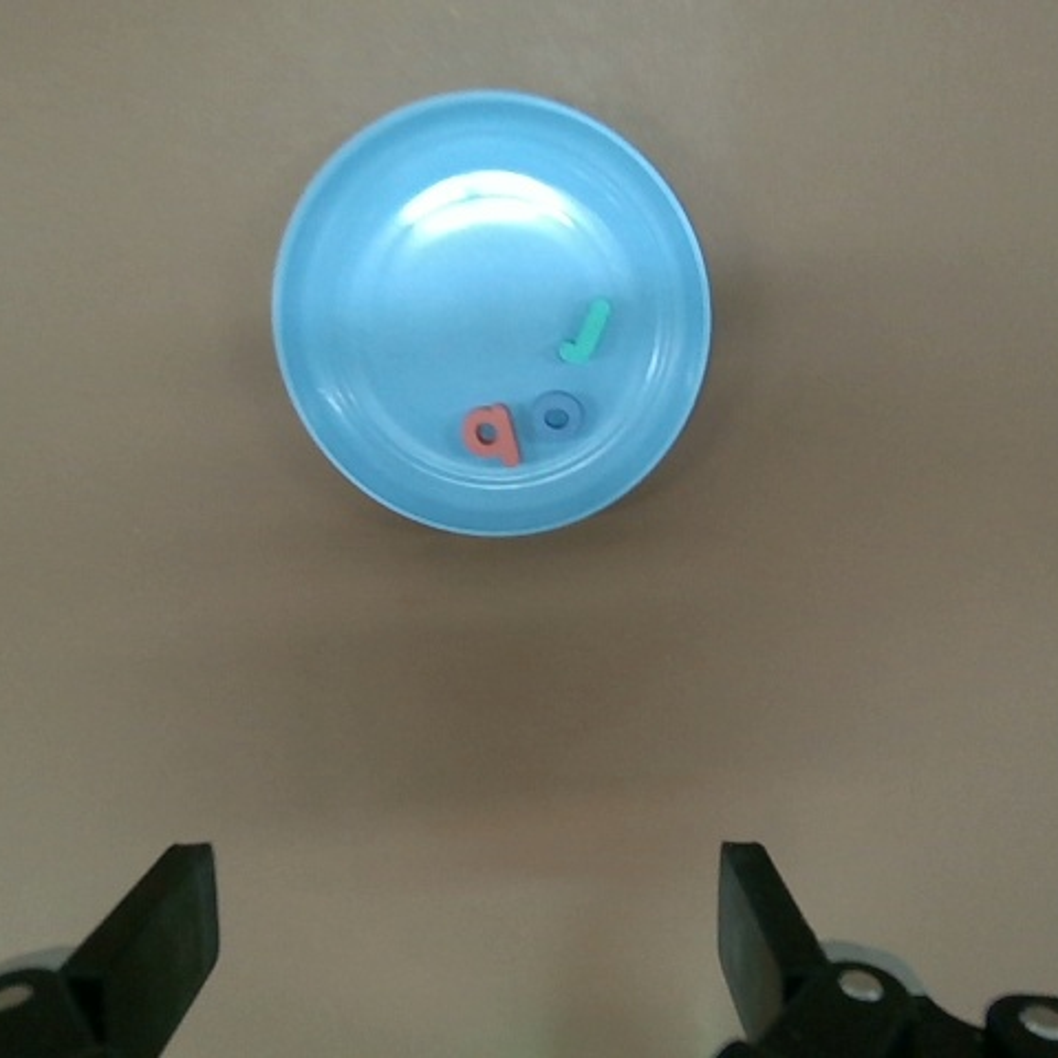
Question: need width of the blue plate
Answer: around 7.7 inches

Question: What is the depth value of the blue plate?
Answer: around 15.6 inches

